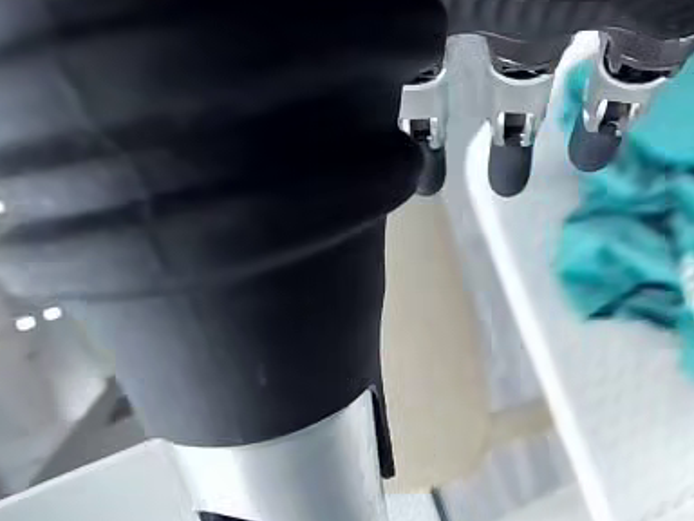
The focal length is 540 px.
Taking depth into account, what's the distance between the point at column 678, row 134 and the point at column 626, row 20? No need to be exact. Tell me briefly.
It comes to 17 cm.
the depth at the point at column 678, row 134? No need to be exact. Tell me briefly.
I'd say 23 cm.
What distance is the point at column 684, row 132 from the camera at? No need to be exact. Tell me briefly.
Somewhere near 22 cm.
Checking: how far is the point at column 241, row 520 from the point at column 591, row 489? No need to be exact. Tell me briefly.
Roughly 35 cm.
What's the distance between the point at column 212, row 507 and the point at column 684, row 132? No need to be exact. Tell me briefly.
My estimate is 24 cm.
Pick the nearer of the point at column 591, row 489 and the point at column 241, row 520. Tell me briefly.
It's the point at column 241, row 520.
